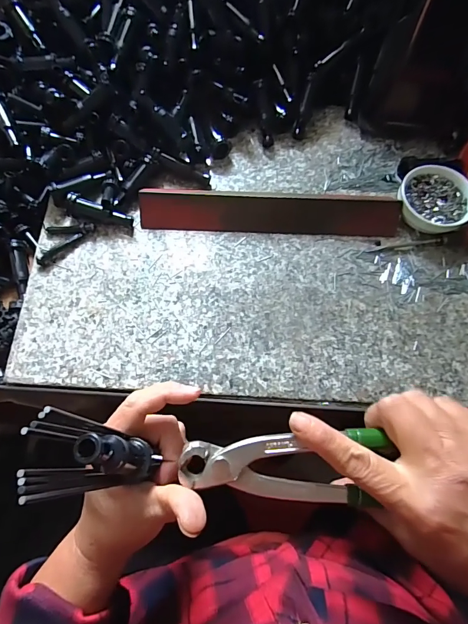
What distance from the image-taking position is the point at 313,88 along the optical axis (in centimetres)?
42.9

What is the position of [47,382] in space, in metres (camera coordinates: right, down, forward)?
(-0.166, 0.062, 0.320)

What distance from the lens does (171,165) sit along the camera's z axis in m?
0.395

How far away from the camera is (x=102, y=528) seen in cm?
22.5

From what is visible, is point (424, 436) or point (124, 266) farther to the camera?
point (124, 266)

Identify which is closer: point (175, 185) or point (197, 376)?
point (197, 376)

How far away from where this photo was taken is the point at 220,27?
0.406 meters

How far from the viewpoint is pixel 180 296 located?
1.170ft

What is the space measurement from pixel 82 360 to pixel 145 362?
0.186ft

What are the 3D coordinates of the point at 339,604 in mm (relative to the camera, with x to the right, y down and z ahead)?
(67, 187, 237)

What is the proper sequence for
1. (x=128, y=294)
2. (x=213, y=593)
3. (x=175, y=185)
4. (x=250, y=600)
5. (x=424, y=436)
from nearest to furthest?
1. (x=424, y=436)
2. (x=250, y=600)
3. (x=213, y=593)
4. (x=128, y=294)
5. (x=175, y=185)

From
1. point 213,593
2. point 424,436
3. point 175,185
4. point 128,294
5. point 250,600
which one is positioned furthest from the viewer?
point 175,185

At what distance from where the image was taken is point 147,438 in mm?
241

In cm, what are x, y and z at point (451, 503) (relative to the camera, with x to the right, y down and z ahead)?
(10.9, 9.7, 19.1)

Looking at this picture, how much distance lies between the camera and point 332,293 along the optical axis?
1.204 ft

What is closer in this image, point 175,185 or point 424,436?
point 424,436

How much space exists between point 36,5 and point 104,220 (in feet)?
0.883

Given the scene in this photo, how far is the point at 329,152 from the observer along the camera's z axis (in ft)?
1.427

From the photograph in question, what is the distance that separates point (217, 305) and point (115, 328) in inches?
3.87

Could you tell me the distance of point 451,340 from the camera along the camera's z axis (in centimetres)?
35.6

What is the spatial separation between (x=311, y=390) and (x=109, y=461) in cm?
19.9

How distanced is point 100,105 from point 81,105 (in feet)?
0.071

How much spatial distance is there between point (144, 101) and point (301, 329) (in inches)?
10.88
